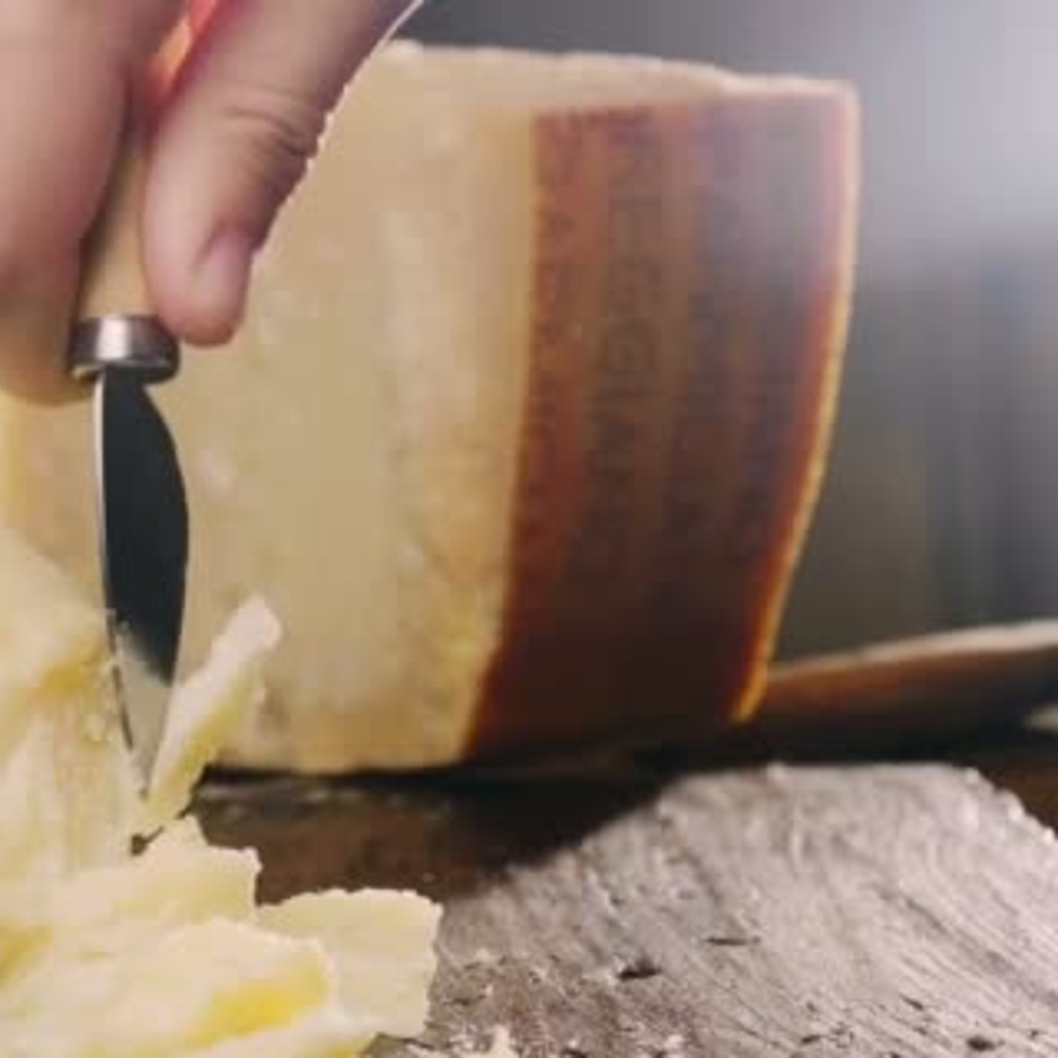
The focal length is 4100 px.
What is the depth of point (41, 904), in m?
0.646
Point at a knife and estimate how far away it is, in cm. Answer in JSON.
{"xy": [133, 461], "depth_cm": 66.9}
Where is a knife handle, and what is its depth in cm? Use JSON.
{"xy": [120, 279], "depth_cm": 65.6}
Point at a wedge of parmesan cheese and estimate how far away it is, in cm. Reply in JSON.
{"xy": [510, 408], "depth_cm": 86.7}
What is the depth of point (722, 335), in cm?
88.8
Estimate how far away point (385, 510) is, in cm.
88.8
